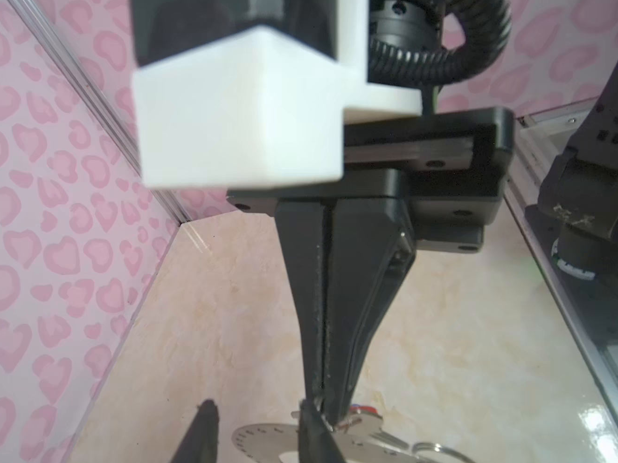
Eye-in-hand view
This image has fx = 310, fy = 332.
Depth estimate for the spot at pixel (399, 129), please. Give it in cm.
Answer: ~11.2 centimetres
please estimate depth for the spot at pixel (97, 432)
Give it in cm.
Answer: ~47.2 centimetres
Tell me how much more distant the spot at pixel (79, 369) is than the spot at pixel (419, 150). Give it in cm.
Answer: ~41.8 centimetres
